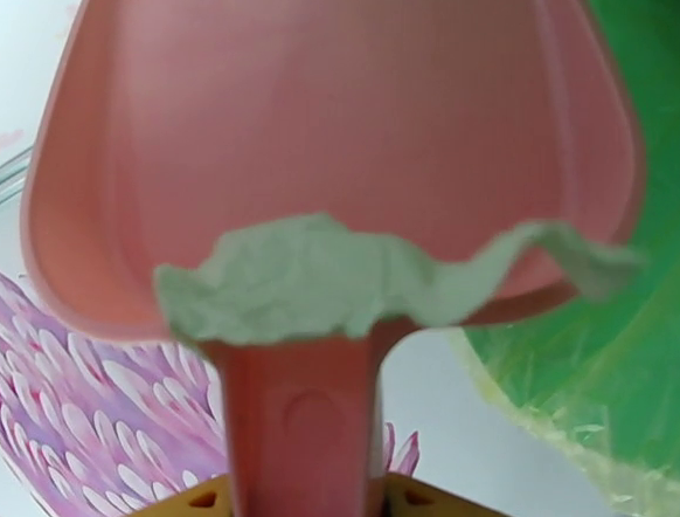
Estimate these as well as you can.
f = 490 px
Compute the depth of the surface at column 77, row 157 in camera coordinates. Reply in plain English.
11.0 centimeters, roughly.
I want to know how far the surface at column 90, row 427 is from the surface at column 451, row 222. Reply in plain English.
Straight line: 43.3 centimeters.
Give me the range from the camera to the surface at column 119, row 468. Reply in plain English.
The surface at column 119, row 468 sits about 39.9 centimeters away.
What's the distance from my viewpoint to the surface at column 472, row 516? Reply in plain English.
That's 7.2 centimeters.
